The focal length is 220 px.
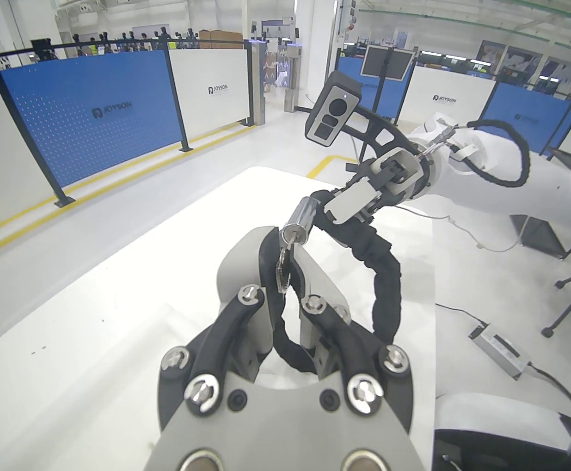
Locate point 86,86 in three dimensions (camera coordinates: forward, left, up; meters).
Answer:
(1.663, 1.602, 1.205)

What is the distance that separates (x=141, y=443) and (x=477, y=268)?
1.879 metres

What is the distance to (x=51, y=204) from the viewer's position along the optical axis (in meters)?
1.710

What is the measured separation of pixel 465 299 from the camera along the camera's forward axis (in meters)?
1.230

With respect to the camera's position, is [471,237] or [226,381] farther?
[471,237]

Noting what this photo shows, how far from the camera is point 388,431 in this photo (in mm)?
49

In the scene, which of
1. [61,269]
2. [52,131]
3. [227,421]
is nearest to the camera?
[227,421]

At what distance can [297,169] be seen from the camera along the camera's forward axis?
2.403m

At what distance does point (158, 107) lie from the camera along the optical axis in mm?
2239

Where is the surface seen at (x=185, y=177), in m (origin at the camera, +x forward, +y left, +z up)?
(2.162, 0.984, 0.574)

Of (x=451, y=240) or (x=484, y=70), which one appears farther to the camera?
(x=484, y=70)

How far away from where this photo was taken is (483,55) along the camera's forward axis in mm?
3256

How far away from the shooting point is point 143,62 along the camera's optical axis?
76.89 inches

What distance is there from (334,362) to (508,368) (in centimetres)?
142.7

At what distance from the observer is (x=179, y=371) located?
0.220 ft

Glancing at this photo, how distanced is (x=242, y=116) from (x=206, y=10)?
2477 millimetres

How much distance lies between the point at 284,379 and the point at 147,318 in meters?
0.210
